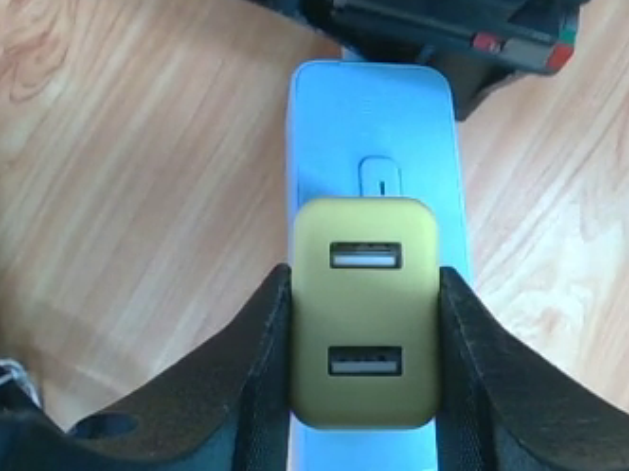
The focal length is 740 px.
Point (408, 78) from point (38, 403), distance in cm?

16.2 cm.

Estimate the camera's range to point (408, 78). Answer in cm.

18.0 cm.

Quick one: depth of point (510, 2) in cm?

12.9 cm.

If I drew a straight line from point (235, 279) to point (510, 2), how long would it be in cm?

14.4 cm.

